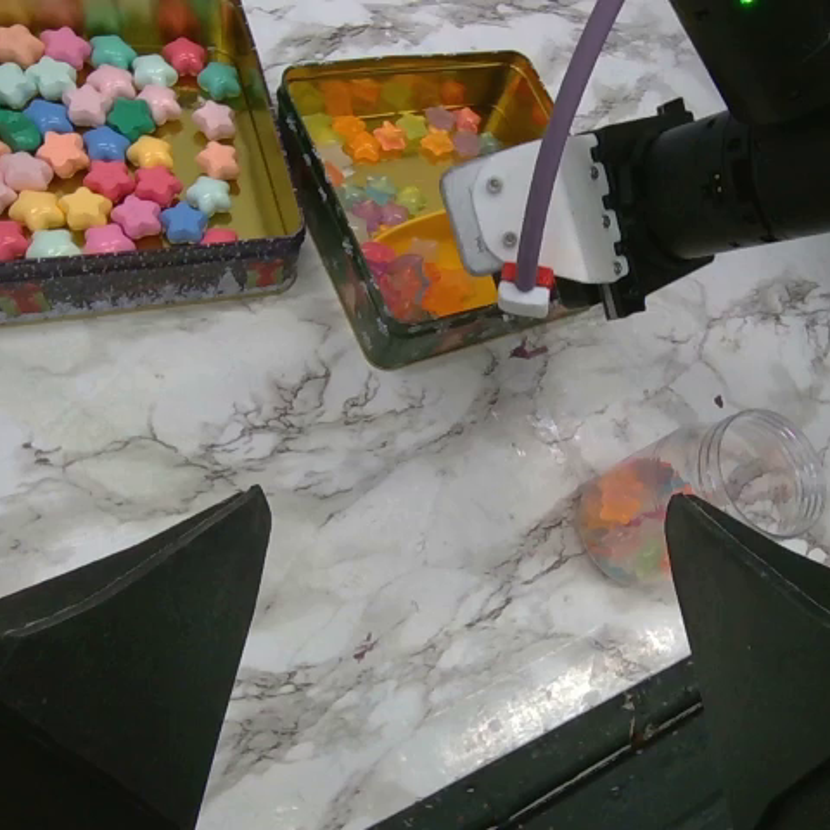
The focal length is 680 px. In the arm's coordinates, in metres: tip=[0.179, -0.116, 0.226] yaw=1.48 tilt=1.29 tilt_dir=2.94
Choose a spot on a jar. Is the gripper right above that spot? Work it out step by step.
Jar: pixel (720, 453)
Going straight down, the gripper lands at: (331, 619)
Offset right in the image ~ 0.145 m
Offset up in the image ~ 0.062 m
Image right, in the arm's axes = (cos(yaw), sin(yaw)) = (cos(1.48), sin(1.48)) = (0.091, 0.996)
Image up, in the arm's axes = (-sin(yaw), cos(yaw)) = (-0.996, 0.091)
Move = offset right * image right + offset up * image up = 0.145 * (0.091, 0.996) + 0.062 * (-0.996, 0.091) = (-0.049, 0.150) m
Goal = tip + move = (0.179, -0.116) + (-0.049, 0.150) = (0.130, 0.034) m
Length of the move = sqrt((-0.049)**2 + 0.150**2) = 0.158 m
Lined up (within 0.02 m)? 0.158 >= 0.02, so no
